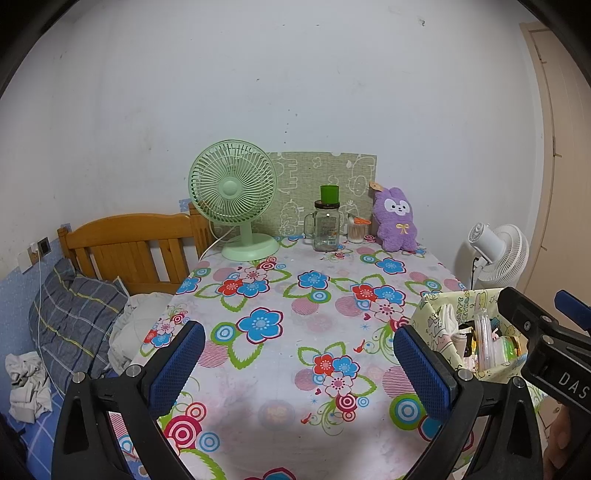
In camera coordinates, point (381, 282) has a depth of 50.0 cm.
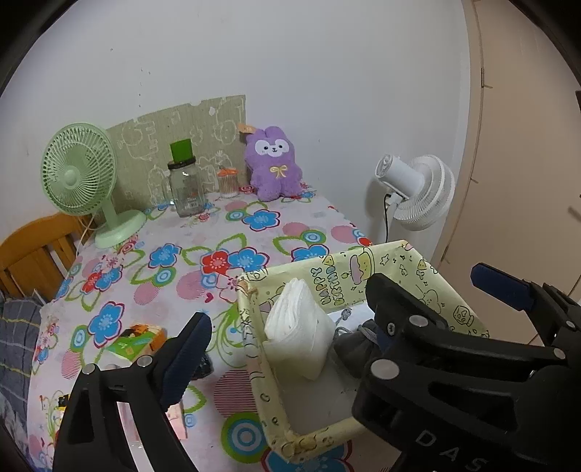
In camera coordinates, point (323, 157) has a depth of 68.3 cm.
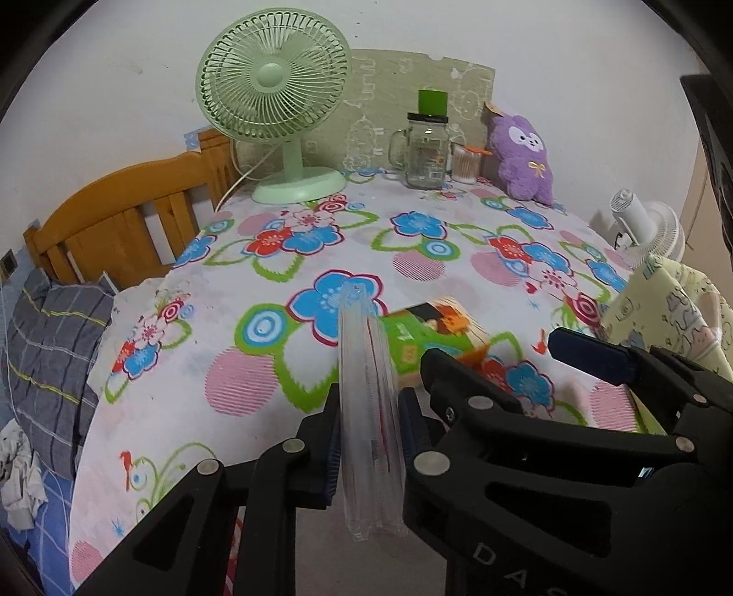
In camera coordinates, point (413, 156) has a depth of 41.7 cm.
